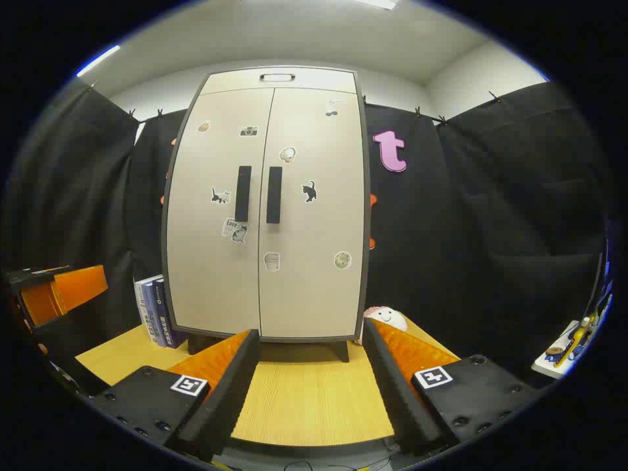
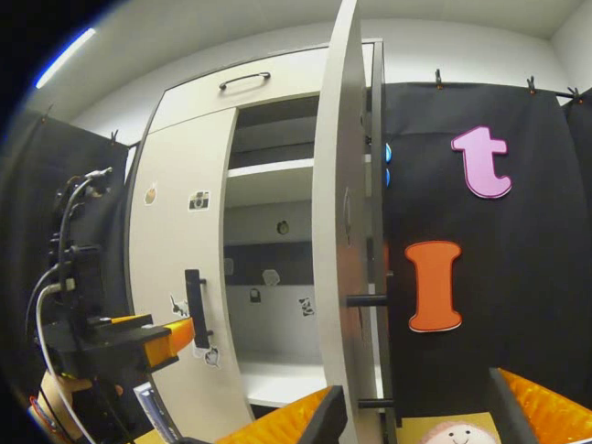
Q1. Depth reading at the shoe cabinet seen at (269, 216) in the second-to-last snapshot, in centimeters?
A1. Estimated at 45.2 cm.

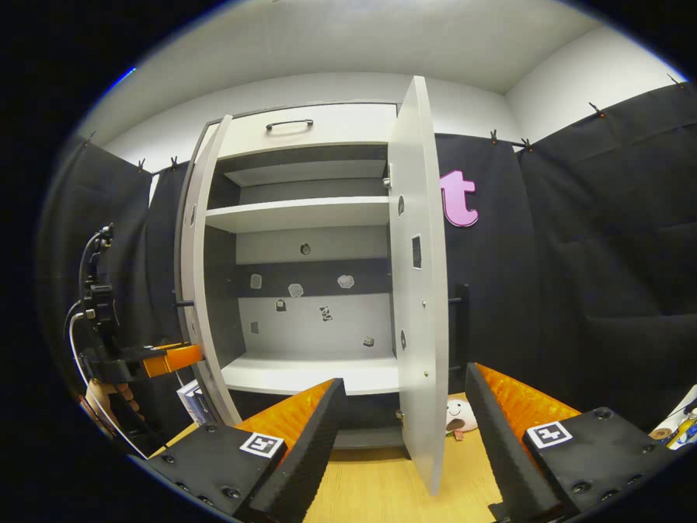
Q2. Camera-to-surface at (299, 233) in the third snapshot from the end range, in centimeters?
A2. About 49.5 cm.

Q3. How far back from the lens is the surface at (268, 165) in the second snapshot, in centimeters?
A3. 49.8 cm, roughly.

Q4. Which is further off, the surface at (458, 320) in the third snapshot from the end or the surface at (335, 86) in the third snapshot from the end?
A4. The more distant is the surface at (458, 320) in the third snapshot from the end.

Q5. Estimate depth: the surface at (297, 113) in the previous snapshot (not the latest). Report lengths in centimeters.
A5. I'd say 59.3 cm.

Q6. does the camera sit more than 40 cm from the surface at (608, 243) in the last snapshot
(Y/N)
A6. Y

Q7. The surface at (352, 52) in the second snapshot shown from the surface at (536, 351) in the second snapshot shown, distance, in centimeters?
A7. 105.8 cm

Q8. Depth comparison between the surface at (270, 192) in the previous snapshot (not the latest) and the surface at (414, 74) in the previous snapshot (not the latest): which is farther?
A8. The surface at (414, 74) in the previous snapshot (not the latest) is deeper.

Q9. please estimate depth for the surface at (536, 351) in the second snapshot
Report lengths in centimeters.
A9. Roughly 62.4 cm.

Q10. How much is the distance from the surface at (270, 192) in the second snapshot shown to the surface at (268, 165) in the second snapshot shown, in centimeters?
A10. Somewhere around 18.3 cm.

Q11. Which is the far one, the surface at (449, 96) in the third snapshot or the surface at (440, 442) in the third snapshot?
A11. The surface at (449, 96) in the third snapshot is farther.

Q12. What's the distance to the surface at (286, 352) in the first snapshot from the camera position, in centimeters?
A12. About 61.1 cm.

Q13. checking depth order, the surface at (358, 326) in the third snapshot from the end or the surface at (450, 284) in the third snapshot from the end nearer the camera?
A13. Going with the surface at (358, 326) in the third snapshot from the end.

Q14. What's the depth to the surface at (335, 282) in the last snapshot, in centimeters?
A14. Roughly 81.4 cm from the viewpoint.

